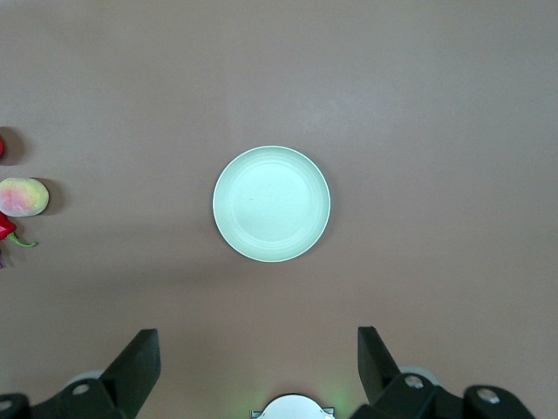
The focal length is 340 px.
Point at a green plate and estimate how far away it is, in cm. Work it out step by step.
Pixel: (272, 192)
Opposite edges: (213, 203), (330, 203)
Apparent size = 330 − 213 = 117 px
True size ≈ 22.6 cm
Depth = focal length × true size ÷ apparent size = 340 × 22.6 ÷ 117 = 65.7 cm
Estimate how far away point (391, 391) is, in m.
0.102
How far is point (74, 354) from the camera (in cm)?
71.6
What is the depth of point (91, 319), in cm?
70.4
